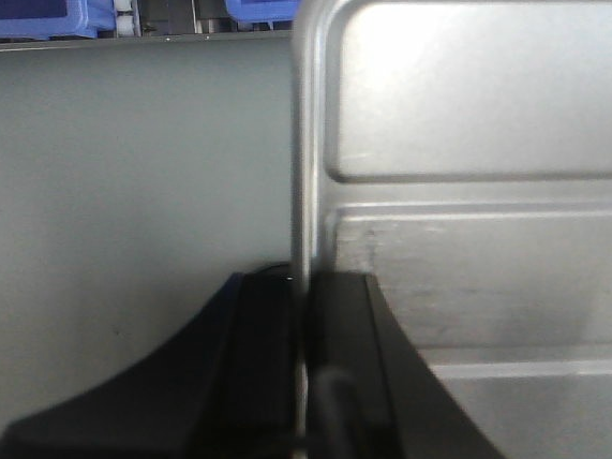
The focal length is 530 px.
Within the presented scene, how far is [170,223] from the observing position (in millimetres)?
942

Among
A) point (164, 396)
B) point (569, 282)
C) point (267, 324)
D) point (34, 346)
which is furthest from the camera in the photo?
point (34, 346)

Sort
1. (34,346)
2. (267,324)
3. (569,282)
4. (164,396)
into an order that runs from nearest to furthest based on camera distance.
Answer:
(164,396), (267,324), (569,282), (34,346)

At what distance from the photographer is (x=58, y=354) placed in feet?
3.309

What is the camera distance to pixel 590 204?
5.07 inches

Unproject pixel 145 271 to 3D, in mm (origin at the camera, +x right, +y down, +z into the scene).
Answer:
(-292, 77, 959)

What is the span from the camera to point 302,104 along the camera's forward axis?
0.351ft

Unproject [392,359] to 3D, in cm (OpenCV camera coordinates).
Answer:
(1.3, 2.0, 8.4)

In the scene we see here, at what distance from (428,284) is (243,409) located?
0.074m

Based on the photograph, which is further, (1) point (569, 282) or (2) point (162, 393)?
(1) point (569, 282)

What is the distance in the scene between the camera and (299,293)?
0.372ft

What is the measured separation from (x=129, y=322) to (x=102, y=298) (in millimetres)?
66

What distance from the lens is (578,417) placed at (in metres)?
0.151

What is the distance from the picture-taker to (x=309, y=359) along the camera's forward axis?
0.096 metres

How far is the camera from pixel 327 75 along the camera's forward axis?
0.353ft

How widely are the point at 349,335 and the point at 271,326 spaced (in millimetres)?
14

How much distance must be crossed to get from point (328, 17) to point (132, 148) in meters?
0.875

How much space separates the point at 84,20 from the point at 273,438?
750 millimetres

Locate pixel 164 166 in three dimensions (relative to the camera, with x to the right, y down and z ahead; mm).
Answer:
(-250, -111, 922)

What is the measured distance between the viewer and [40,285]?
3.196ft

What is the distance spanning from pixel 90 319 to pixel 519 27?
1004 millimetres

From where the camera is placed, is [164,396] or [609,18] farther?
[609,18]

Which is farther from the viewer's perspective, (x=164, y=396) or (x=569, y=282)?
(x=569, y=282)
